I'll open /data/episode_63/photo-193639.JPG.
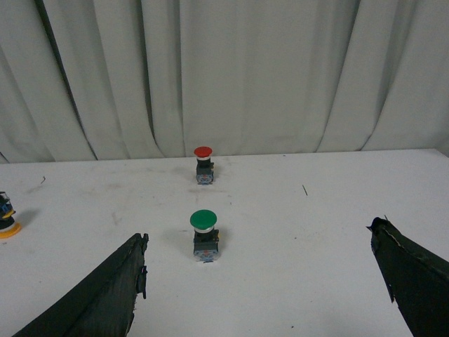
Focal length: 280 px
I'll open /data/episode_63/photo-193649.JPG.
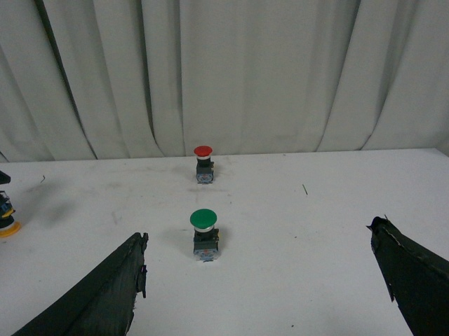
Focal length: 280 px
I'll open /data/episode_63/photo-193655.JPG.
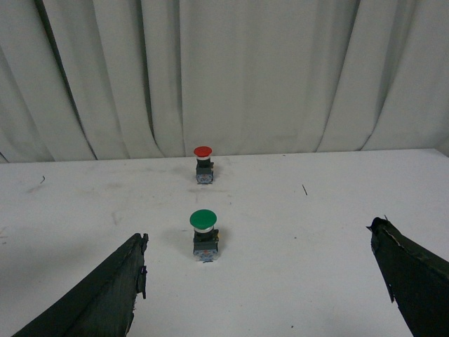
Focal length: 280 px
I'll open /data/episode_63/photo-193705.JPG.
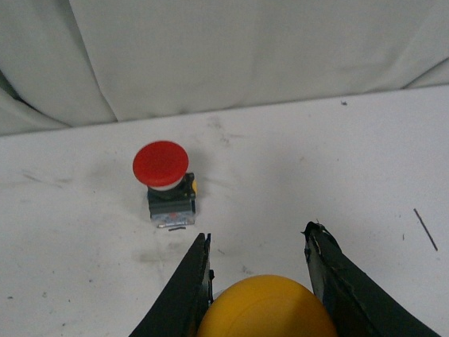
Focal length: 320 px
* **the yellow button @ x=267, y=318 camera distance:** 7.1 cm
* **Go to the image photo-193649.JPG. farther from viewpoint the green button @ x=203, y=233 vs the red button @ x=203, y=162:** The red button
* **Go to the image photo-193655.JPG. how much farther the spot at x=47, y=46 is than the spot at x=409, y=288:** 46.2 cm
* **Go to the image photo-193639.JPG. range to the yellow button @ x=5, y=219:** 47.0 cm
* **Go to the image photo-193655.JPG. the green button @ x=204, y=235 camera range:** 39.5 cm
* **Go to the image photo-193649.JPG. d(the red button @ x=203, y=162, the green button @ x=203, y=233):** 21.5 cm
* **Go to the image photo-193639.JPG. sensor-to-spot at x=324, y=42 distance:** 55.3 cm
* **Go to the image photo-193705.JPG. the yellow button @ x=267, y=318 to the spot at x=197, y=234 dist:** 19.8 cm
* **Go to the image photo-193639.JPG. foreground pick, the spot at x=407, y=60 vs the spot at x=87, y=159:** The spot at x=407, y=60
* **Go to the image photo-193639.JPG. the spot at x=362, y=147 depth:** 71.4 cm
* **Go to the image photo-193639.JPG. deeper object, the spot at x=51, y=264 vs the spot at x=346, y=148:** The spot at x=346, y=148
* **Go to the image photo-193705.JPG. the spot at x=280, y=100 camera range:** 34.2 cm
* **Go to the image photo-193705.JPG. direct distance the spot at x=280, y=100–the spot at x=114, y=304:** 25.1 cm
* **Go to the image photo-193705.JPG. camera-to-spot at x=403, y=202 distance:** 28.2 cm
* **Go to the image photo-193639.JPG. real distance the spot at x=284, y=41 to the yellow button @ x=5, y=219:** 59.9 cm
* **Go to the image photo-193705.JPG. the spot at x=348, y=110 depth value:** 34.7 cm
